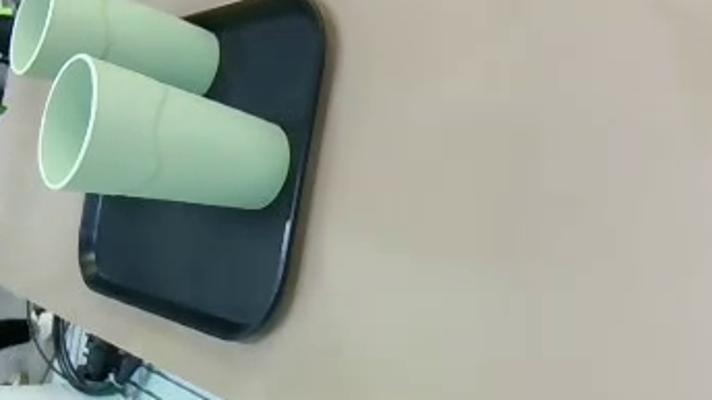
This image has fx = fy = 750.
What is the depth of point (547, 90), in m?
0.370
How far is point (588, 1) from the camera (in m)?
0.350
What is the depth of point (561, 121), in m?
0.363
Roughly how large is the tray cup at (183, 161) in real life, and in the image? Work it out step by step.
True size ≈ 17.1 cm
Edges: (45, 113), (276, 193)
Size in the image = sqrt((276 - 45)^2 + (193 - 113)^2) = 244 px
